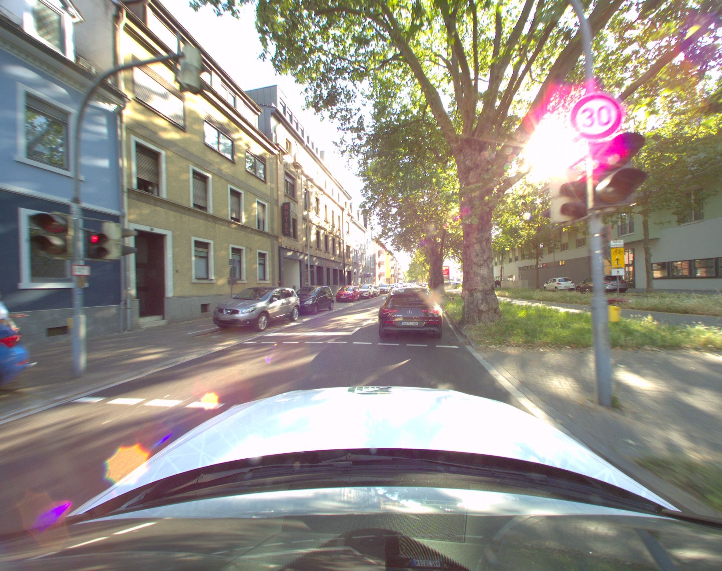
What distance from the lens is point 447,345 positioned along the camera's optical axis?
6630 millimetres

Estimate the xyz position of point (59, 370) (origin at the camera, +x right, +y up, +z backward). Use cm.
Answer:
(-613, -170, -540)

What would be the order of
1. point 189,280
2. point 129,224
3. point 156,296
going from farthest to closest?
point 189,280 → point 156,296 → point 129,224

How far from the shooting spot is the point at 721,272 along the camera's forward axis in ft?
60.2

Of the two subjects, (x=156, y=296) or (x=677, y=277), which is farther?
(x=677, y=277)

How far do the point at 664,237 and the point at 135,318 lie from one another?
35952 millimetres

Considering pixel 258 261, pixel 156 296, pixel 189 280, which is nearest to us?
pixel 156 296

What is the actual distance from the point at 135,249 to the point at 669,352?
11.0m

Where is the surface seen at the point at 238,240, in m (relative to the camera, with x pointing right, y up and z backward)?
(-7.39, 2.49, -15.62)

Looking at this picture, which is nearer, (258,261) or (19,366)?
(19,366)

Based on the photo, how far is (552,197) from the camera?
3978 millimetres

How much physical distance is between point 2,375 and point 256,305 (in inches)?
230

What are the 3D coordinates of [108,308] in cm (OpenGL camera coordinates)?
(-864, -82, -905)

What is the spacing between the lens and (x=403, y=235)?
1494 inches

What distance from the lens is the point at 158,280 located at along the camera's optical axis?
447 inches

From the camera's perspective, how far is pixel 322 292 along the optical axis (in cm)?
1656

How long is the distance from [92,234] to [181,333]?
4931 mm

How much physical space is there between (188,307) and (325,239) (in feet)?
64.6

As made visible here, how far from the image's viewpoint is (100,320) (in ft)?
29.0

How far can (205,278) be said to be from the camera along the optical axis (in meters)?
13.4

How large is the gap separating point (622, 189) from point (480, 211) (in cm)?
413

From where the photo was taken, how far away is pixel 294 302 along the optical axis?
12292 mm

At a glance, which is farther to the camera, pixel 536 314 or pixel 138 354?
pixel 536 314
